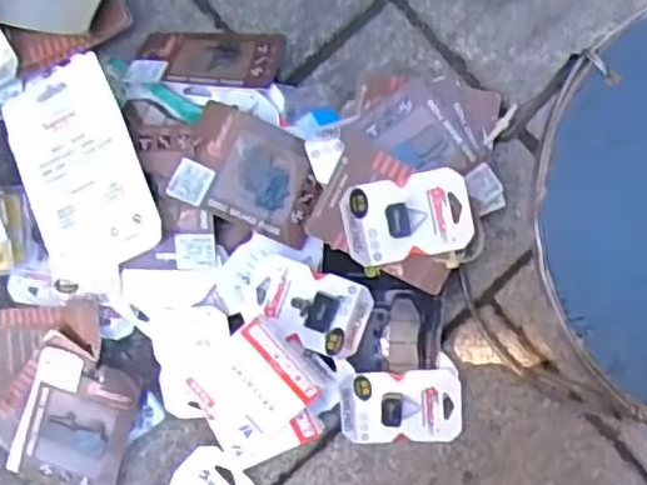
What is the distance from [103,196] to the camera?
0.618 meters

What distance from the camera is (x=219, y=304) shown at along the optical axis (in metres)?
0.631

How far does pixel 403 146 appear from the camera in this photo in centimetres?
61.3

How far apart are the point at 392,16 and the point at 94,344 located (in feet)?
1.218

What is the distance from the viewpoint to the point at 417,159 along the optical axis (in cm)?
61.4

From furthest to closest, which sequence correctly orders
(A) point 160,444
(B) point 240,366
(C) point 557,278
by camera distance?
(A) point 160,444 → (B) point 240,366 → (C) point 557,278

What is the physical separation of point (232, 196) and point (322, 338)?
0.134m

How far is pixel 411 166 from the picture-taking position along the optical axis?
0.607 m

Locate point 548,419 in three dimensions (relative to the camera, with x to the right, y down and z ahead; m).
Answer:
(0.186, 0.147, 0.632)

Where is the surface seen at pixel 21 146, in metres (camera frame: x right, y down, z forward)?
(-0.248, -0.079, 0.650)

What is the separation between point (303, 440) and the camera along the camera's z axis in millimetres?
624

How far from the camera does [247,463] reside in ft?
2.074

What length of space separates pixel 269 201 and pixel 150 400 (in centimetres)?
19.6

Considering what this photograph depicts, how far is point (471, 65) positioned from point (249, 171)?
21.2 centimetres

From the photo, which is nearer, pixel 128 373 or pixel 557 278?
pixel 557 278

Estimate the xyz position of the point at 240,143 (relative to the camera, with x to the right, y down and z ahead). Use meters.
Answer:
(-0.065, -0.078, 0.613)

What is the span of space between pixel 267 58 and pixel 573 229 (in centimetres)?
35.9

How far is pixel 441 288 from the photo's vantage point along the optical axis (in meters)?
0.612

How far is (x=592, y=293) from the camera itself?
0.364 m

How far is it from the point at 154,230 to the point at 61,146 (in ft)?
0.344

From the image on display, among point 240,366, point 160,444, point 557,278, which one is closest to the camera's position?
point 557,278
